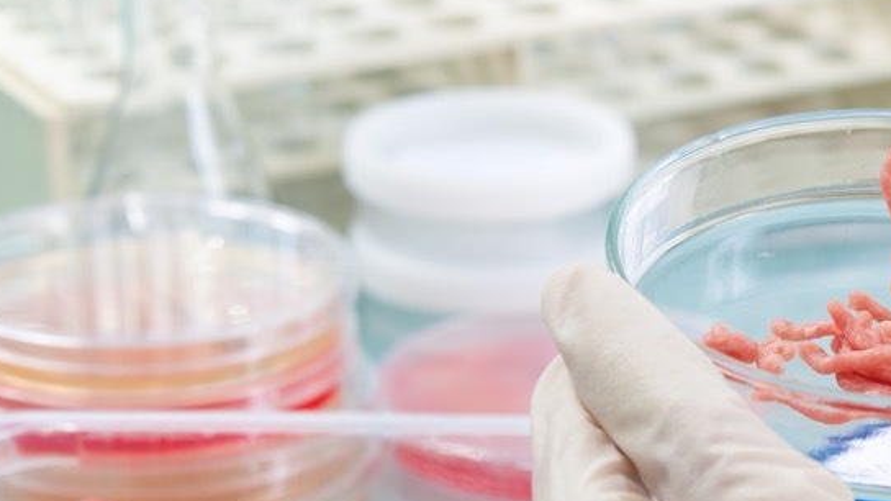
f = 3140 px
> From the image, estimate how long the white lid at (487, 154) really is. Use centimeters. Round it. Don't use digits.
Seven centimetres
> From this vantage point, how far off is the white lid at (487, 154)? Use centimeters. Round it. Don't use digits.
Seventy-two centimetres
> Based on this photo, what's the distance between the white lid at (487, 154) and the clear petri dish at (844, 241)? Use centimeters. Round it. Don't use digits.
Twenty centimetres
